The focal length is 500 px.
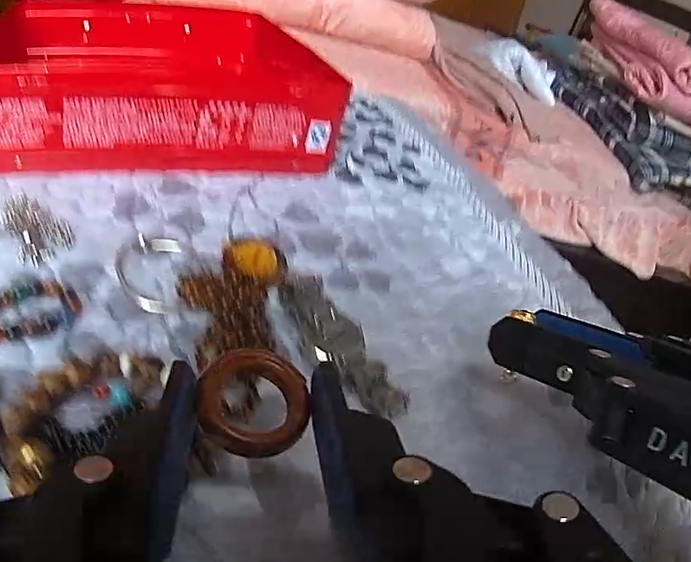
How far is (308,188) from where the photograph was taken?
33.1cm

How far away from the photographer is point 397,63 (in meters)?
0.961

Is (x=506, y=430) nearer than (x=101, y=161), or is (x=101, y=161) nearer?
(x=506, y=430)

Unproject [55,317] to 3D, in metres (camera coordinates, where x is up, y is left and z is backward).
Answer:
(-0.017, 0.120, -0.184)

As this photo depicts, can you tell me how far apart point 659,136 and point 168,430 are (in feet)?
3.924

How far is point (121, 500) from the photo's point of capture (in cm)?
6.7

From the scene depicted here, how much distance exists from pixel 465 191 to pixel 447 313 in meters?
0.169

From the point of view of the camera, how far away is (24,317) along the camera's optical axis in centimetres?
17.8

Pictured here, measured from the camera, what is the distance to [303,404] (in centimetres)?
12.2

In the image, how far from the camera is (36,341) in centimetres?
17.2

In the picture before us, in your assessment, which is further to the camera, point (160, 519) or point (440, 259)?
point (440, 259)

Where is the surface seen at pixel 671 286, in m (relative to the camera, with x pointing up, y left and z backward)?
(-0.024, -0.853, -1.092)

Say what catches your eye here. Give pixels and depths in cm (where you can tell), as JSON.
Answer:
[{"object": "brown wooden bangle", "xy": [216, 412]}, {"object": "amber pendant", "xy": [251, 261], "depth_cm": 24.3}, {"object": "silver cuff", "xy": [149, 269], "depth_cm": 22.7}, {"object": "open red box", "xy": [153, 114], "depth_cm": 26.5}]

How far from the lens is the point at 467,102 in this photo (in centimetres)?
91.0

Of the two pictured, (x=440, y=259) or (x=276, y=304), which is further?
(x=440, y=259)

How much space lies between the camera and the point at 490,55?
44.46 inches

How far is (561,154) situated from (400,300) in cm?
83.4

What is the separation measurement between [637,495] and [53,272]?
0.307 m
